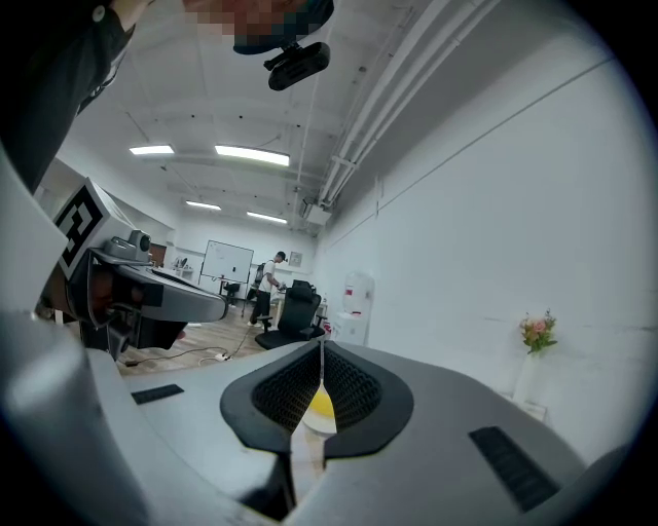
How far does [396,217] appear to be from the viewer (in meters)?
1.435

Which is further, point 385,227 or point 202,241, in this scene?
point 202,241

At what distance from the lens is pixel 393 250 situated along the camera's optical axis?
4.640 feet

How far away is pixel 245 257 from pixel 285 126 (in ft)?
10.136

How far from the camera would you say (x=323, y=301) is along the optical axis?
11.136 ft

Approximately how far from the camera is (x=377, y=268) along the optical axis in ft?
5.302

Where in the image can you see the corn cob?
(321,406)

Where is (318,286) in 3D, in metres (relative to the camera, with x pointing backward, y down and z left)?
(-4.146, 0.594, 0.226)

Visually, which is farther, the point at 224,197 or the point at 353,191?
the point at 224,197

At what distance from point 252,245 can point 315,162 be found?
11.642 feet

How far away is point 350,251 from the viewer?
8.103 ft

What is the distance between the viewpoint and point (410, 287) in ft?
3.640

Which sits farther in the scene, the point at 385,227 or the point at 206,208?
the point at 206,208

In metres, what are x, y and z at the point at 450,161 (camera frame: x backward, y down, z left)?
(-0.819, -0.743, -0.899)

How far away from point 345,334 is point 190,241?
6264 millimetres

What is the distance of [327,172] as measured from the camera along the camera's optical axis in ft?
8.599

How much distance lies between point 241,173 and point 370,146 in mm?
3293

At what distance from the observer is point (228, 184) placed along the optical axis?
3.726 metres
